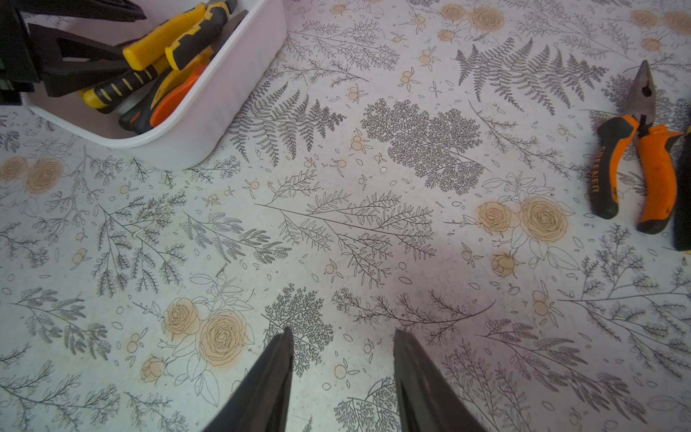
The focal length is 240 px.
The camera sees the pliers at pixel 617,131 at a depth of 21.6 centimeters.
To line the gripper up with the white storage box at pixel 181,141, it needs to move 13.5 centimeters to the left.
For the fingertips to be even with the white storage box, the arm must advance 14.3 centimeters.
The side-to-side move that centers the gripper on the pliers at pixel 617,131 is 24.5 centimeters to the right.
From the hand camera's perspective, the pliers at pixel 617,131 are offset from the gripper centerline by 5.1 centimeters up.
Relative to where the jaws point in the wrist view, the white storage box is 4.6 centimeters up.
